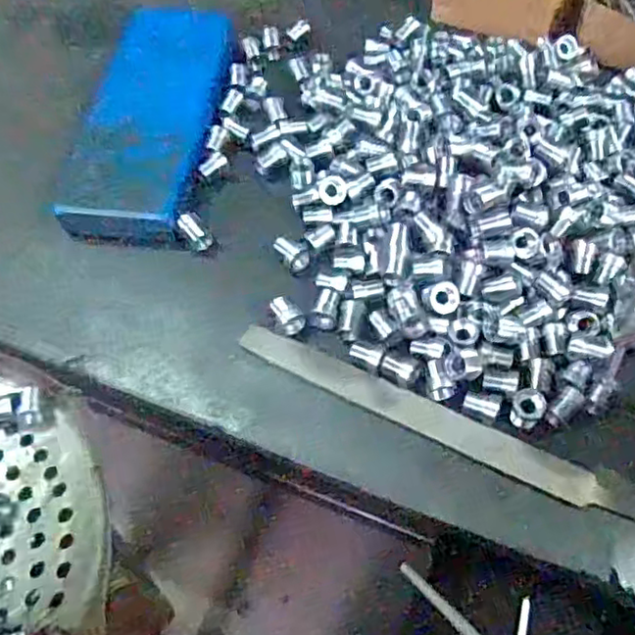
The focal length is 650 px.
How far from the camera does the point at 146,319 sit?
1.590 feet

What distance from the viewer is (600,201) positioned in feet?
1.527

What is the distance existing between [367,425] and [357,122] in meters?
0.250

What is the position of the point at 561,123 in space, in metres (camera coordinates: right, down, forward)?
(0.196, -0.155, 0.511)

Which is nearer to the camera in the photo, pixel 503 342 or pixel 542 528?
pixel 542 528

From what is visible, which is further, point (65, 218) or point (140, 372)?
point (65, 218)

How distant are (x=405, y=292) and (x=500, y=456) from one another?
0.128 meters

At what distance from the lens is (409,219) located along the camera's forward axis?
0.477 metres

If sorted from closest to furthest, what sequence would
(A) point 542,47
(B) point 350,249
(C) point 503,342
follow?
(C) point 503,342, (B) point 350,249, (A) point 542,47

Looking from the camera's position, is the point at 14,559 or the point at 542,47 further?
the point at 542,47

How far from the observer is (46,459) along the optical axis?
49.2 cm

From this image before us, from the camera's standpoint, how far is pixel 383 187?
0.494 m

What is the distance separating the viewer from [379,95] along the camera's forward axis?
55.0cm

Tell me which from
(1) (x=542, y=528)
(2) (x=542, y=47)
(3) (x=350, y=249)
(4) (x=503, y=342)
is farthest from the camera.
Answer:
(2) (x=542, y=47)

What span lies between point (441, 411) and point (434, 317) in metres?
0.064

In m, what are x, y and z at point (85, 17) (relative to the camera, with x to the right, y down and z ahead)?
(-0.249, -0.327, 0.763)

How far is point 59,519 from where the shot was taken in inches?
17.93

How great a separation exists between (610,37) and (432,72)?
0.169 metres

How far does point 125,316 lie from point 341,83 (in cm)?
26.7

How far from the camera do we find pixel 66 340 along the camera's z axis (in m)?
0.489

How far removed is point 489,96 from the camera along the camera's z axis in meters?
0.548

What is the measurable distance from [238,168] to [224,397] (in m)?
0.196

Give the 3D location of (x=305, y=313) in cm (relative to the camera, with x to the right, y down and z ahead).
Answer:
(-0.7, -0.3, 46.3)
